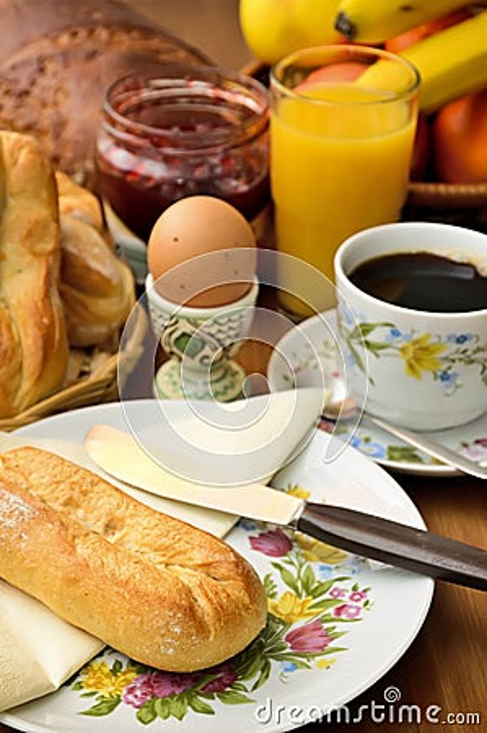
### What depth would a depth sensor at the camera report for the glass of orange juice (cm)? Leave out the unit.
82.5

### Estimate the distance from the camera to the brown egg seen at column 202, row 253. Give it in cm. Leave out the unit.
76.9

### Is the point at column 8, row 582 farther from the camera than the jam jar? (Y/N)
N

### Is it more than 200 centimeters from the camera to the point at column 337, row 87? (Y/N)
N

### Would you say the point at column 217, row 79 or the point at column 183, row 256 is farther from the camera?
point at column 217, row 79

### Could you check if the white egg cup seen at column 201, row 346 is closer to the camera than 100 centimeters? (Y/N)
Y

### How far is the point at column 183, row 256 to the white egg cup seen at column 201, row 346 (cm)? Leave out the unit.
3.9

